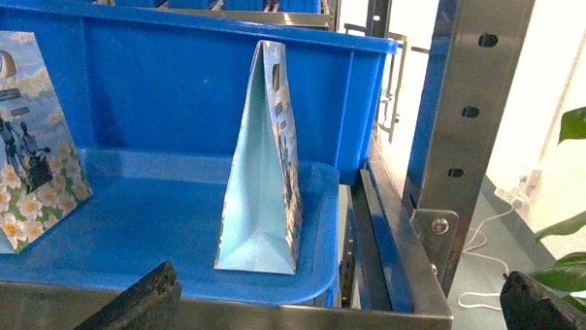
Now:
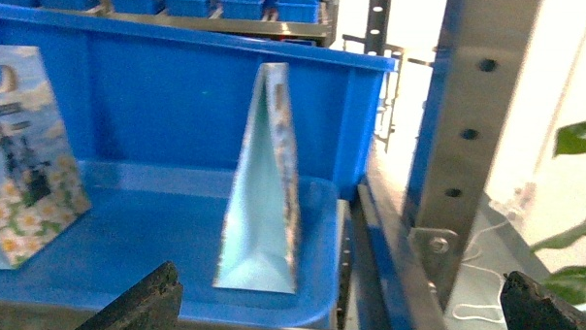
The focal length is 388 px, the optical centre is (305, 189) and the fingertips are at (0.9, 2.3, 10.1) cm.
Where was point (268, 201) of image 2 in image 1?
[267, 183]
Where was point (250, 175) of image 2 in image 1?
[249, 156]
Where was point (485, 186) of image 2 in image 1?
[486, 166]
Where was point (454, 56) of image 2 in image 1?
[453, 32]
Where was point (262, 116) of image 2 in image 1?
[260, 97]
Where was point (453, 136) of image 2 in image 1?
[454, 114]
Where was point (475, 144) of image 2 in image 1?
[476, 121]
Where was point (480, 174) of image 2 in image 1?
[481, 153]
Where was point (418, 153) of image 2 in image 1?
[419, 135]
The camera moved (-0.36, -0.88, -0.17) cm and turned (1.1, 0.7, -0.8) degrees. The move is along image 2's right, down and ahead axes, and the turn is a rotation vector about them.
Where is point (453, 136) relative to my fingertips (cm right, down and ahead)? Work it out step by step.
Same point in image 1: (454, 114)
Lens distortion: small
Without the rotation = (454, 114) rotated by (-1.1, -0.7, 0.8) degrees = (449, 124)
Disparity in y = 124 - 136 = -12 px
Pixels from centre = 124 - 189 = -65 px
Depth = (focal length * move down - pixels from centre * move ahead) / disparity = (388 * (-0.88) - (-65) * (-0.17)) / (-12) = (-341.44 - 11.05) / (-12) = -352.49 / (-12) = 29.4 cm
Right of the camera = (x - centre x) * depth / focal length = (453 - 305) * 29.4 / 388 = 11.2 cm
Down from the camera = (y - centre y) * depth / focal length = (136 - 189) * 29.4 / 388 = -4.0 cm
From the fingertips = (right, down, depth) - fingertips = (11.2, -4.0, 29.4) - (0.9, 2.3, 10.1) = (10.3, -6.3, 19.3) cm
Between the fingers? no
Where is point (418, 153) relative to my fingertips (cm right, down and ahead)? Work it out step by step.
Same point in image 1: (419, 135)
Lens distortion: small
Without the rotation = (419, 135) rotated by (-1.1, -0.7, 0.8) degrees = (414, 144)
Disparity in y = 144 - 153 = -9 px, too small to triangulate
Depth ≈ 33.0 cm
Right of the camera = (x - centre x) * depth / focal length = (418 - 305) * 33.0 / 388 = 9.6 cm
Down from the camera = (y - centre y) * depth / focal length = (153 - 189) * 33.0 / 388 = -3.1 cm
From the fingertips = (right, down, depth) - fingertips = (9.6, -3.1, 33.0) - (0.9, 2.3, 10.1) = (8.7, -5.4, 22.9) cm
Between the fingers? no
